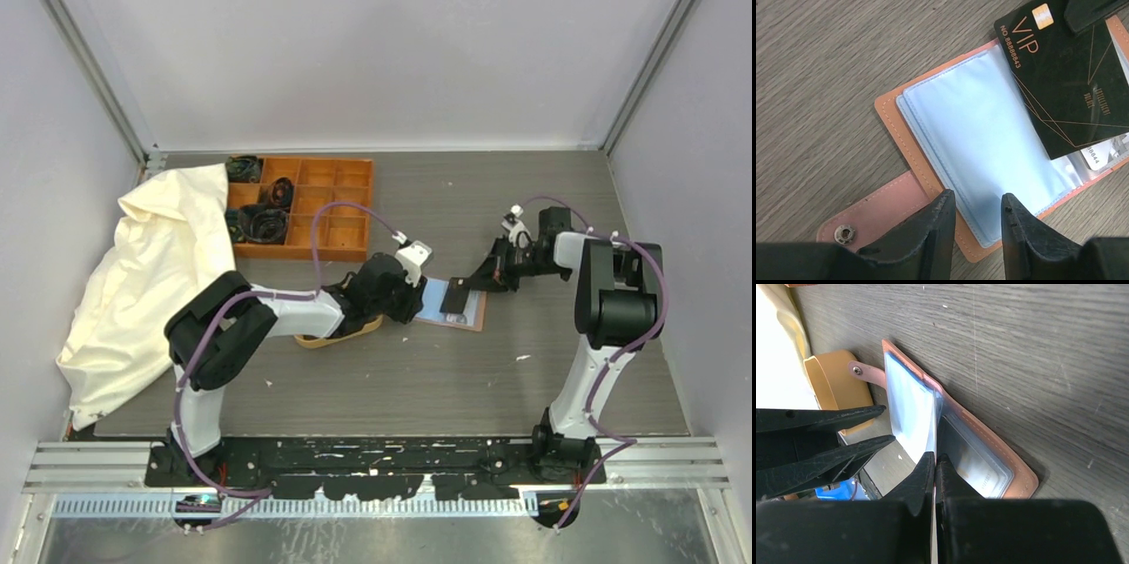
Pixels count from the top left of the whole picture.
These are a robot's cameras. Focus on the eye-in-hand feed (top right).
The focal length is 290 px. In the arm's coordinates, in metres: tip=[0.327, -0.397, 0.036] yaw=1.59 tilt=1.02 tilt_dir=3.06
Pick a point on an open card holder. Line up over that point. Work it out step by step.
Open card holder: pixel (966, 141)
Going straight down, the gripper lands at: (974, 198)
Offset right in the picture: about -0.005 m
Offset up in the picture: about 0.032 m
Picture right, in the arm's axes = (cos(yaw), sin(yaw)) = (cos(1.59), sin(1.59)) = (-0.019, 1.000)
Picture up, in the arm's axes = (-sin(yaw), cos(yaw)) = (-1.000, -0.019)
Move = offset right * picture right + offset up * picture up = -0.005 * (-0.019, 1.000) + 0.032 * (-1.000, -0.019) = (-0.032, -0.006) m
New position = tip + move = (0.327, -0.397) + (-0.032, -0.006) = (0.295, -0.403) m
Length of the move = sqrt((-0.032)^2 + (-0.006)^2) = 0.033 m
Lined up before moving (within 0.02 m)? 0.033 >= 0.02, so no
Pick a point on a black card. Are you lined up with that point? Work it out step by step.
Black card: pixel (1073, 87)
Going straight down, the gripper lands at: (974, 198)
Offset right in the picture: about 0.051 m
Offset up in the picture: about 0.059 m
Picture right, in the arm's axes = (cos(yaw), sin(yaw)) = (cos(1.59), sin(1.59)) = (-0.019, 1.000)
Picture up, in the arm's axes = (-sin(yaw), cos(yaw)) = (-1.000, -0.019)
Move = offset right * picture right + offset up * picture up = 0.051 * (-0.019, 1.000) + 0.059 * (-1.000, -0.019) = (-0.060, 0.050) m
New position = tip + move = (0.327, -0.397) + (-0.060, 0.050) = (0.267, -0.347) m
Length of the move = sqrt((-0.060)^2 + 0.050^2) = 0.078 m
Lined up (within 0.02 m)? 0.078 >= 0.02, so no
